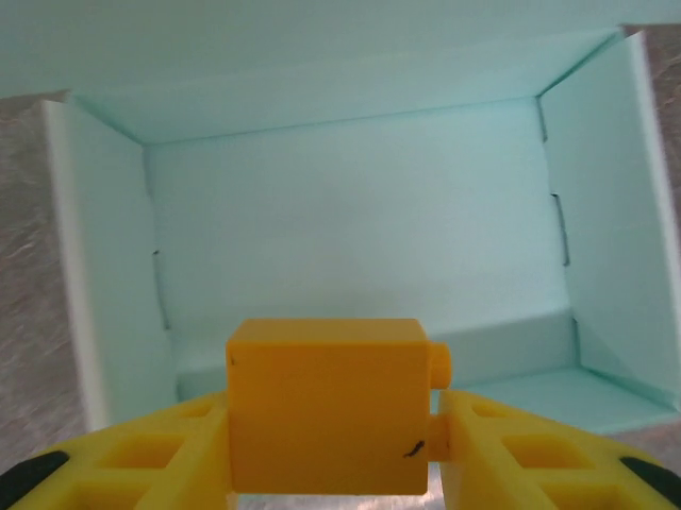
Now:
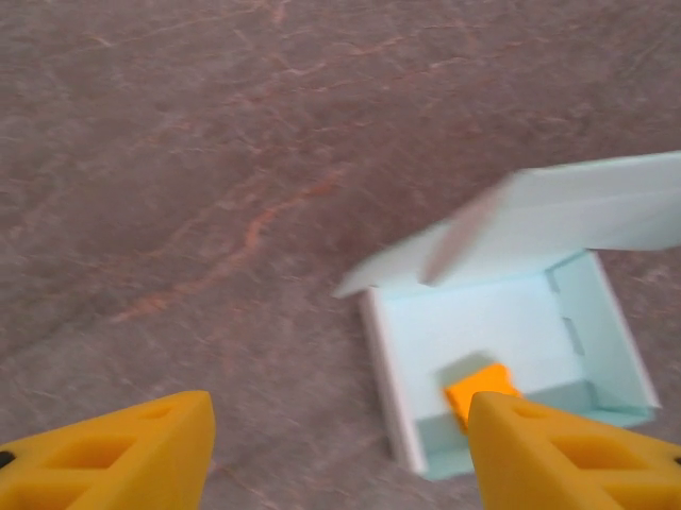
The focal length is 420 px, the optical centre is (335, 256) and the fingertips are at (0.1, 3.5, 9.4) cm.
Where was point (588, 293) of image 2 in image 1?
[606, 139]
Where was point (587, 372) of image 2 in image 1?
[571, 298]
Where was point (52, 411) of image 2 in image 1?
out of view
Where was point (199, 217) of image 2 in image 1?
out of view
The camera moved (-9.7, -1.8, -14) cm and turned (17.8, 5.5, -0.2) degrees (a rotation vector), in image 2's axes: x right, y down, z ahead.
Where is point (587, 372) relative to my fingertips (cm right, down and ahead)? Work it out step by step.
In image 1: (571, 298)
Lens distortion: small
With the camera's turn undone = (571, 298) rotated by (-17.8, -5.5, 0.2) degrees = (537, 434)
Shift in y = 434 − 372 = 62 px
Pixels from centre = 434 − 256 = 178 px
Depth = (focal length × move down − pixels from centre × move ahead) / shift = (420 × (-1.8) − 178 × (-14)) / 62 = (-756 − (-2492)) / 62 = 1736 / 62 = 28.0 cm
Right of the camera ≈ 17.1 cm
Down from the camera ≈ 7.8 cm
From the fingertips = (right, down, depth) − fingertips = (17.1, 7.8, 28.0) − (0.1, 3.5, 9.4) = (17.0, 4.3, 18.6) cm
Between the fingers? no
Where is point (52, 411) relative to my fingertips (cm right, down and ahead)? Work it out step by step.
In image 1: out of view, so can't triangulate
Depth ≈ 22.8 cm
Right of the camera ≈ -15.5 cm
Down from the camera ≈ 8.6 cm
From the fingertips = (right, down, depth) − fingertips = (-15.5, 8.6, 22.8) − (0.1, 3.5, 9.4) = (-15.6, 5.1, 13.4) cm
Between the fingers? no
